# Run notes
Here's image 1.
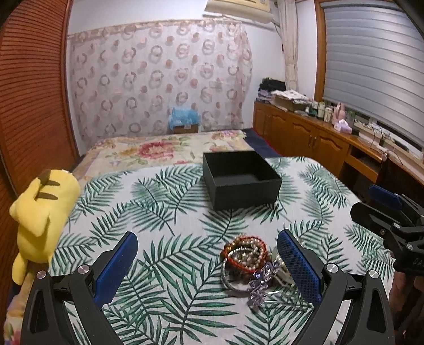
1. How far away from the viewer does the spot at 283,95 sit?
162.8cm
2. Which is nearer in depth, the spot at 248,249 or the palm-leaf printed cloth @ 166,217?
The spot at 248,249
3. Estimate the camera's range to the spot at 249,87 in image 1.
212.5cm
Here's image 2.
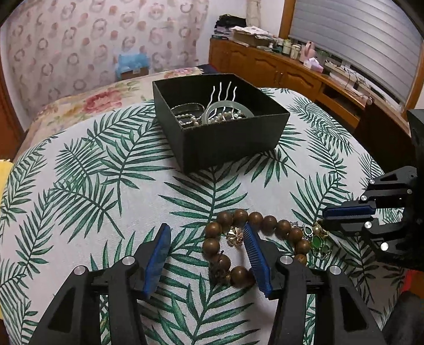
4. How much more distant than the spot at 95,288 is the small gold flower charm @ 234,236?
8.1cm
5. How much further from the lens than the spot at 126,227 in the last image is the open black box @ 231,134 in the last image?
2.7cm
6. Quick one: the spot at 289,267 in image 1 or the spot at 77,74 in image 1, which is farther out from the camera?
The spot at 77,74 in image 1
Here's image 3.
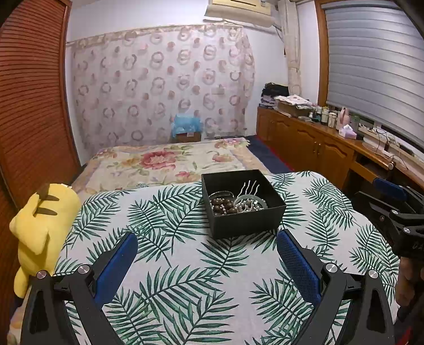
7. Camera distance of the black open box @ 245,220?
26.3cm
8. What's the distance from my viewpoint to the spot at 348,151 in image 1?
103.4cm
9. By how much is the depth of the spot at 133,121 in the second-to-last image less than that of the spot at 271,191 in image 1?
7.7cm
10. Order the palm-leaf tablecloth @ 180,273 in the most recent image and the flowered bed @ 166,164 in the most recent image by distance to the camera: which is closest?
The palm-leaf tablecloth
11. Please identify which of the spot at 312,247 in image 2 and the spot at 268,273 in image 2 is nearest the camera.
The spot at 268,273 in image 2
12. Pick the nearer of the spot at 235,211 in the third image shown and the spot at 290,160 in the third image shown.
The spot at 235,211 in the third image shown
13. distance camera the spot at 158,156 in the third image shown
124.3cm
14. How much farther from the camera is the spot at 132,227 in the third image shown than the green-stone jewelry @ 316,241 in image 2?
15.7cm
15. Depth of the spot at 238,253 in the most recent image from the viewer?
25.1cm
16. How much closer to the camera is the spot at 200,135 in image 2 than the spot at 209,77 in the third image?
176.7cm
